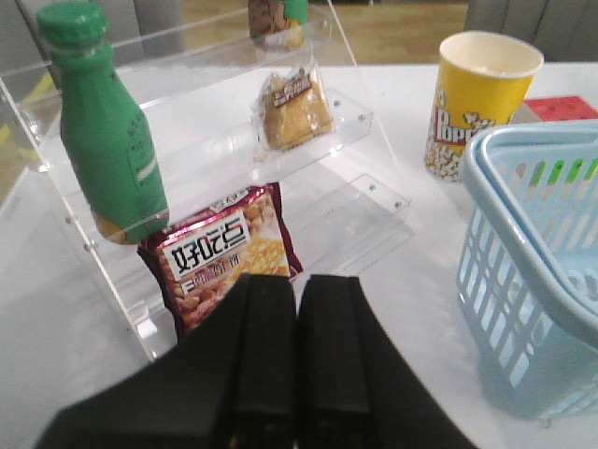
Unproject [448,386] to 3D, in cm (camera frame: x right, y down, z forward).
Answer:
(13.9, 17.1, 43.1)

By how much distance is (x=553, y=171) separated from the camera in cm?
44.8

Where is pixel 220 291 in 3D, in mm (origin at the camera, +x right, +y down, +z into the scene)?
(-75, 83, 432)

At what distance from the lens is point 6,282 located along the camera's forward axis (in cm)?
51.1

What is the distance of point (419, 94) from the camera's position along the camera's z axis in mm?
832

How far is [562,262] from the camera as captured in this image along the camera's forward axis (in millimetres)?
529

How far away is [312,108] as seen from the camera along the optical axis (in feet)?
1.676

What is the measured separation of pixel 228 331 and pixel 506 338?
14.80 inches

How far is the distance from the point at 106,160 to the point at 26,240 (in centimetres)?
28.4

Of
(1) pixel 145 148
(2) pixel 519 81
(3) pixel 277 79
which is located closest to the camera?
(1) pixel 145 148

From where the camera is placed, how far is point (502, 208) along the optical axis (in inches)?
13.41

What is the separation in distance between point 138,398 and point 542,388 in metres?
0.382

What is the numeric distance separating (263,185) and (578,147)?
30.0 cm

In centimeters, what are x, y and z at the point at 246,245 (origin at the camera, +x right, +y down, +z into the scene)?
(-5.1, 4.0, 43.7)

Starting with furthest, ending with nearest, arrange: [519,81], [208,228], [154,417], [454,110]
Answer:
[454,110] > [519,81] > [208,228] > [154,417]

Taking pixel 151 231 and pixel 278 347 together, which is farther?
pixel 151 231

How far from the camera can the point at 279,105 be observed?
0.475 m

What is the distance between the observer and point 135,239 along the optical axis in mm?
410

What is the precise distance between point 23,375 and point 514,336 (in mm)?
444

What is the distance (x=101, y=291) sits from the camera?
1.659 feet

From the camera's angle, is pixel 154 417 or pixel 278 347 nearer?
pixel 154 417

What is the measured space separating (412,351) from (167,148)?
0.462 m

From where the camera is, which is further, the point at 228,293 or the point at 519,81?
the point at 519,81
